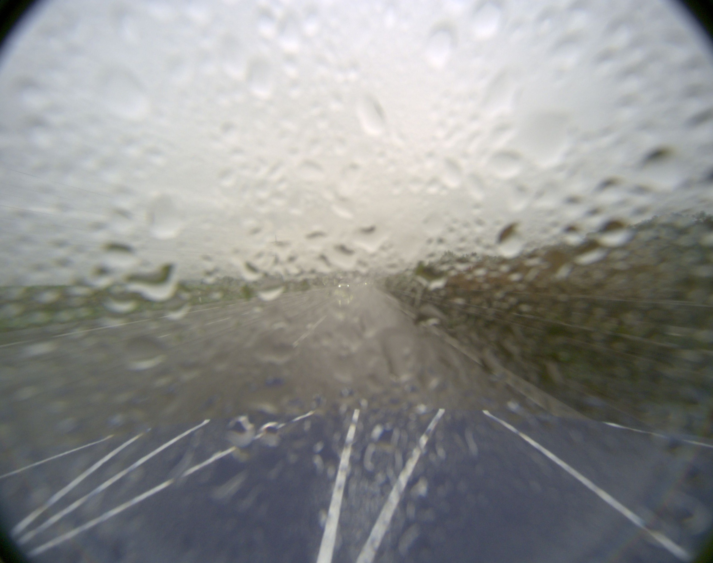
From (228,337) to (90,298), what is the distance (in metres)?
15.7

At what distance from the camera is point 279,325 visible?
974 cm

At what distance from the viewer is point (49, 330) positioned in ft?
34.3

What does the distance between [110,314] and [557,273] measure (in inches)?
813

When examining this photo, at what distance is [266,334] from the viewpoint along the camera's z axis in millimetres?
8373

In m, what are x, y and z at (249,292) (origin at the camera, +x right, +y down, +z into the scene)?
(-16.01, 1.14, 36.99)

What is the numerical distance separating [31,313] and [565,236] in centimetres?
5448

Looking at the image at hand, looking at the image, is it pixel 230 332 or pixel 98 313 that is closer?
pixel 230 332

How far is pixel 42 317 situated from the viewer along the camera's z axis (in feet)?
42.0

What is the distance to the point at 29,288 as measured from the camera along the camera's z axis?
1512cm

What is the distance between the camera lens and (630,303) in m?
3.61

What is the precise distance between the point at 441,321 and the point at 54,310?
20.5m

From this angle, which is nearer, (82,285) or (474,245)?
(82,285)

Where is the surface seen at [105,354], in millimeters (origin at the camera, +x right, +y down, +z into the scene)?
(-6241, 1742, 6192)

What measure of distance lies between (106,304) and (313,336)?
17784 millimetres

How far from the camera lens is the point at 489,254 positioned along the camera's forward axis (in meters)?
61.2

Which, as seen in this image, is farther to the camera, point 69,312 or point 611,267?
point 69,312

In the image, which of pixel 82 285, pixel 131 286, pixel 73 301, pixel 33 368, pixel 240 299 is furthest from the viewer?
pixel 240 299

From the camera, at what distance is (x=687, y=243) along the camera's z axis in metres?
23.2

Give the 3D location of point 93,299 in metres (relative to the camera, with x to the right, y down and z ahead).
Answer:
(-16.95, 0.97, 16.05)

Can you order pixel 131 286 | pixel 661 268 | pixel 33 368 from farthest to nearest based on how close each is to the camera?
pixel 131 286
pixel 33 368
pixel 661 268

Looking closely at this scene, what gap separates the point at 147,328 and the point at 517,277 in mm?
13355

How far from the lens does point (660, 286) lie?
3356 mm
